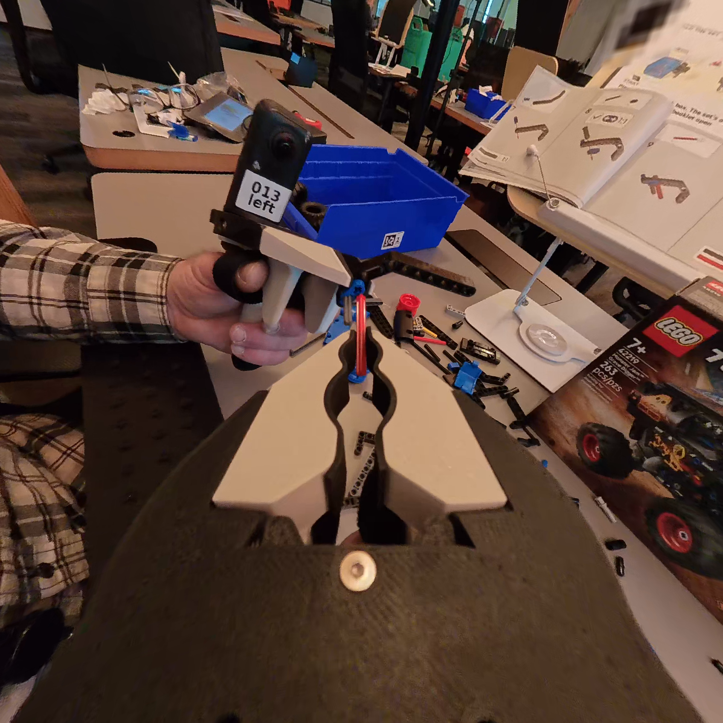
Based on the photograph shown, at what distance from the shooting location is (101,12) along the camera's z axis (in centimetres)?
71.5

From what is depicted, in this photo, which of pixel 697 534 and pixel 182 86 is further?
pixel 182 86

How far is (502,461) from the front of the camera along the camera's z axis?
0.072 meters

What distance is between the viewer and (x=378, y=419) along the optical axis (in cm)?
32.7

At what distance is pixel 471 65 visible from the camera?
8.323ft

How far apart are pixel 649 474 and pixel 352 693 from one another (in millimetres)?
356

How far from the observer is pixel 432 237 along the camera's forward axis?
1.863 ft

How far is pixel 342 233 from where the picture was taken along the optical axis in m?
0.444

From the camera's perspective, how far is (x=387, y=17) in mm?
2406

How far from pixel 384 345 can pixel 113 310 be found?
0.261 metres

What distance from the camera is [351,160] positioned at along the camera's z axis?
0.583 m

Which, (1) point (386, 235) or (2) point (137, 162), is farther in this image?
(2) point (137, 162)

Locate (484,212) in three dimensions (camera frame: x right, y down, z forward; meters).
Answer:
(0.871, -1.056, 2.156)

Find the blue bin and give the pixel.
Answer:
[371,203]

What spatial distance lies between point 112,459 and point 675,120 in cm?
62.5

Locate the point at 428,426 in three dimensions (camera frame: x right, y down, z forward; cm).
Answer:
(1.8, 1.8, 8.2)

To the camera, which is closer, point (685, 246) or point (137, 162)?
point (685, 246)

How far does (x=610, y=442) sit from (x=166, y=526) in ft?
1.198
